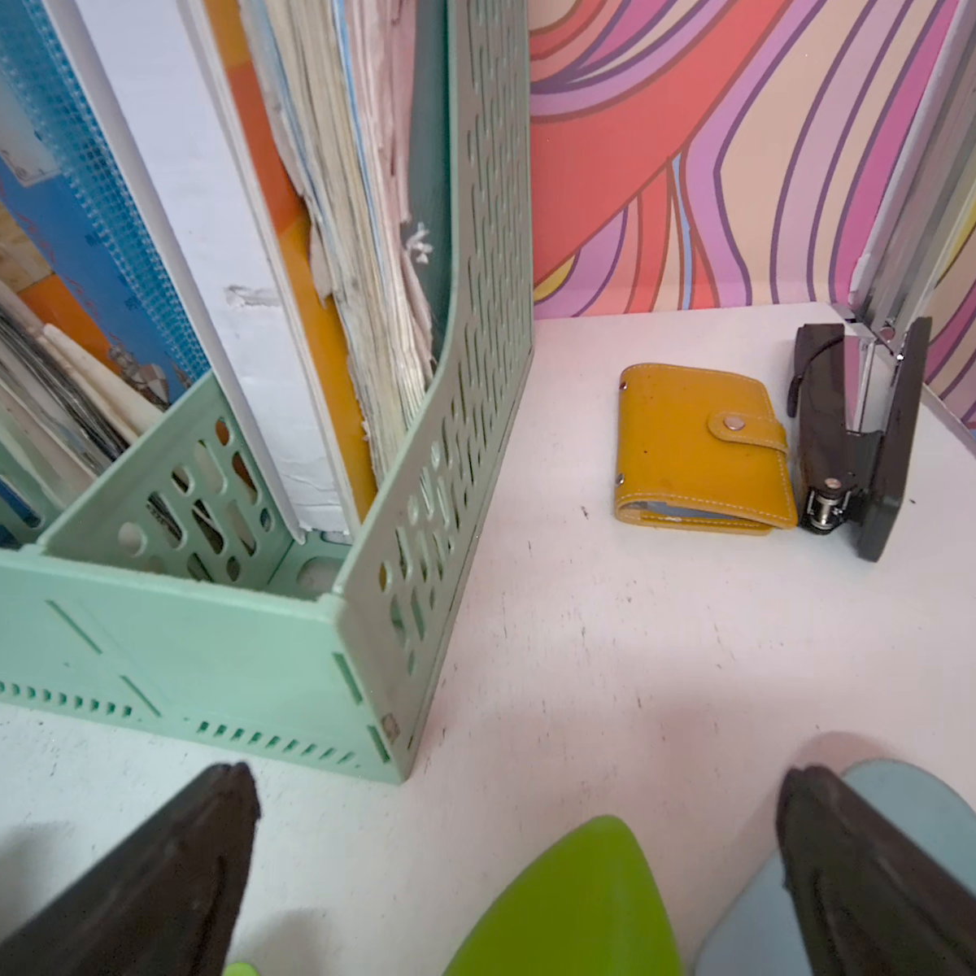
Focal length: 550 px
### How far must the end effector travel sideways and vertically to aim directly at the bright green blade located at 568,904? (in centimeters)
right 1.1; down 7.7

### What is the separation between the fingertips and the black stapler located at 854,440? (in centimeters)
25.5

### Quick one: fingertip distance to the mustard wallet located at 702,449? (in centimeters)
21.8

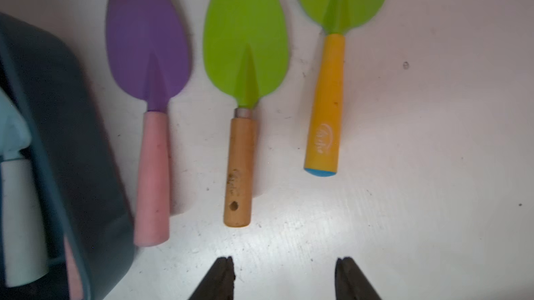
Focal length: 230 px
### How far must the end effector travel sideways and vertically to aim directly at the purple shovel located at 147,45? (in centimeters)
left 12.7; up 7.0

